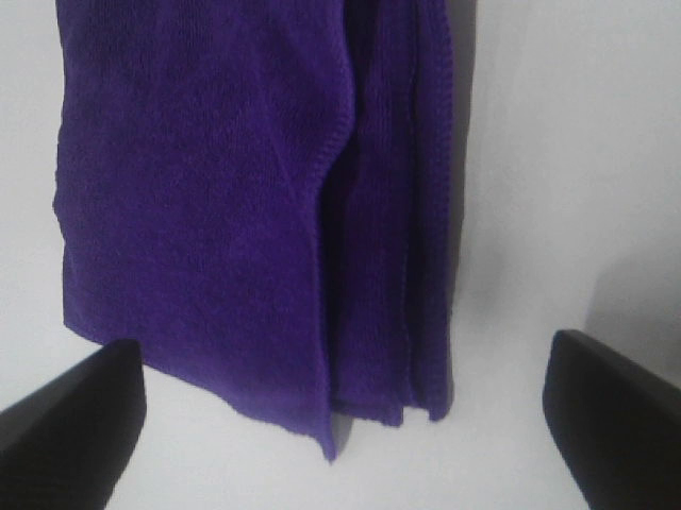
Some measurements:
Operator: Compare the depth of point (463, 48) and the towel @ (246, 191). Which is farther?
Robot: The more distant is the towel @ (246, 191).
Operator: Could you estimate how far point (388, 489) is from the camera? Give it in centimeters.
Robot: It's 17.9 cm away.
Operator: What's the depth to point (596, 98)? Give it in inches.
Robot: Point (596, 98) sits about 5.2 in away.
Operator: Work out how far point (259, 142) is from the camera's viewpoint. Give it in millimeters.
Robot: Point (259, 142) sits about 171 mm away.
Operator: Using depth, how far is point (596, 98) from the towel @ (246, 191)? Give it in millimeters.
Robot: Straight line: 107 mm.
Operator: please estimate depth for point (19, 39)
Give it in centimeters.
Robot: That's 24.3 cm.
